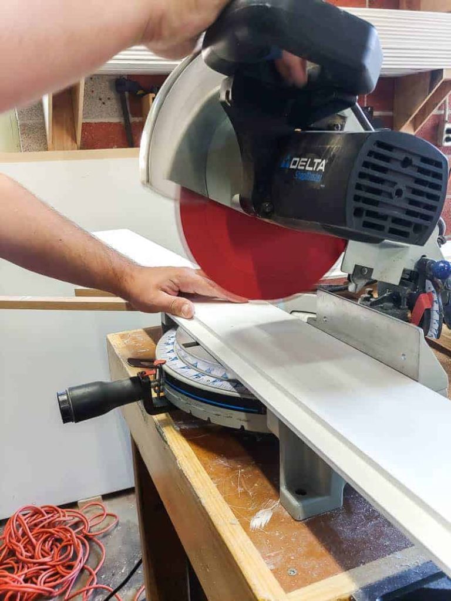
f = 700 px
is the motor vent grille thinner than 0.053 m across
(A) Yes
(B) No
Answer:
(B) No
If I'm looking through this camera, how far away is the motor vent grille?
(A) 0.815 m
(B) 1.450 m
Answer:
(A) 0.815 m
